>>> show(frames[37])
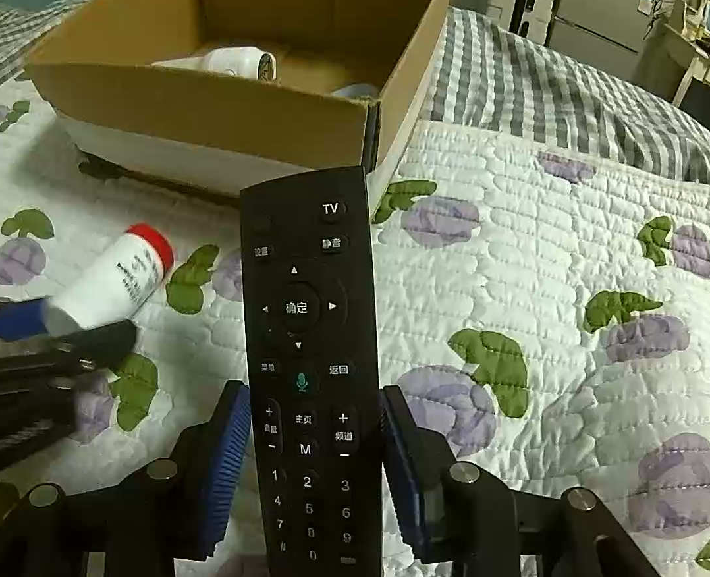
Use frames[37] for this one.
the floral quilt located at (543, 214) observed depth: 23.3 cm
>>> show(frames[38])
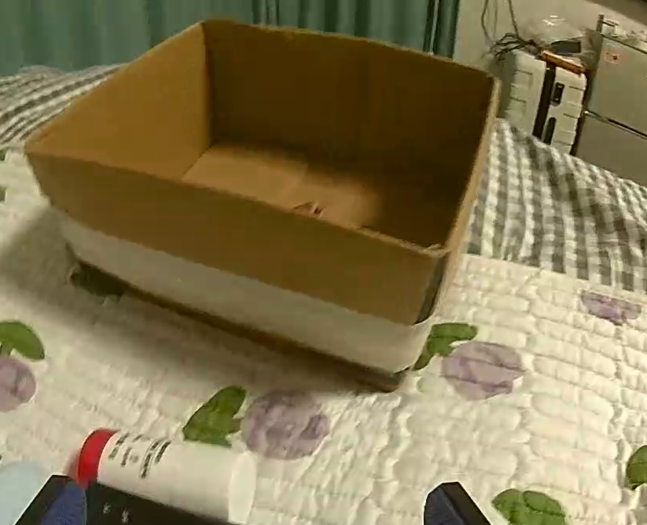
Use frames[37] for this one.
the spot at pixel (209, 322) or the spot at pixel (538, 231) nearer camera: The spot at pixel (209, 322)
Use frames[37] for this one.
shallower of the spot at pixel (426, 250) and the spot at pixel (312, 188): The spot at pixel (312, 188)
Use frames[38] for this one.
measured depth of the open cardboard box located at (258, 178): 36.0 cm
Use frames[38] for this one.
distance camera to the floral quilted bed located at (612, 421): 22.2 cm
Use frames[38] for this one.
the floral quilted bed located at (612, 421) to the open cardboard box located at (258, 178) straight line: 28.8 cm
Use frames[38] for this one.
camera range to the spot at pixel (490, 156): 42.0 cm
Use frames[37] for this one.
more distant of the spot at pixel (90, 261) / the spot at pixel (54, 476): The spot at pixel (90, 261)
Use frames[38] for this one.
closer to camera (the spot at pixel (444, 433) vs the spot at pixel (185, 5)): The spot at pixel (444, 433)
